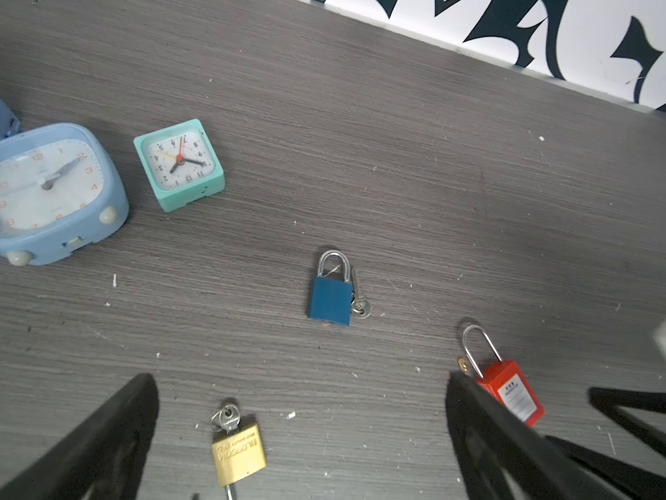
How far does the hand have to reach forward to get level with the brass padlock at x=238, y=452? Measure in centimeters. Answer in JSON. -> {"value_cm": 6.3}
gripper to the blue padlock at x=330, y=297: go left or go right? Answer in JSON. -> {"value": "right"}
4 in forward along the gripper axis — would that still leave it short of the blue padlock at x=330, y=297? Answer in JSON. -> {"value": true}
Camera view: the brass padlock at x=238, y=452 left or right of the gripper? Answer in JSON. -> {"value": "left"}
